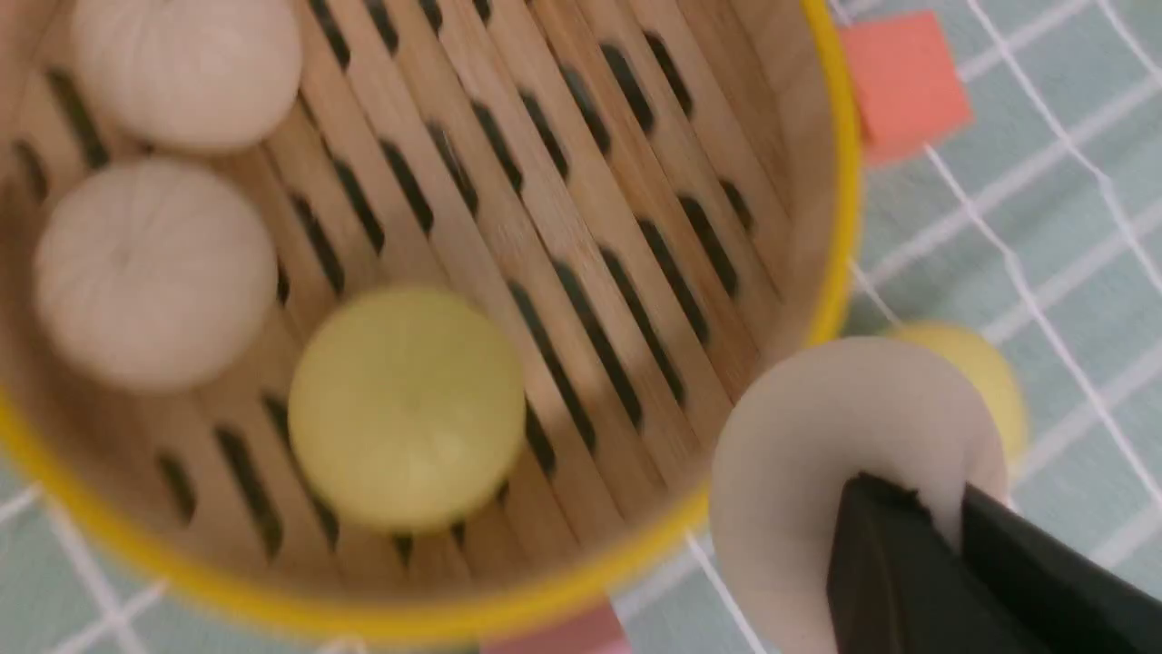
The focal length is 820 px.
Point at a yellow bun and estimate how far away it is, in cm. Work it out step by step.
Pixel: (405, 389)
Edges: (406, 288), (406, 530)
Size in the image = 530 − 288 = 242 px
Physical size ≈ 5.5 cm
Distance = focal length × physical size / size in the image = 820 × 5.5 / 242 = 18.6 cm
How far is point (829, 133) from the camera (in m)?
0.215
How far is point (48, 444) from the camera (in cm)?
17.8
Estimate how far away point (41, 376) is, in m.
0.192
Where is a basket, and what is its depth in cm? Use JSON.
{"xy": [570, 157], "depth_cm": 23.4}
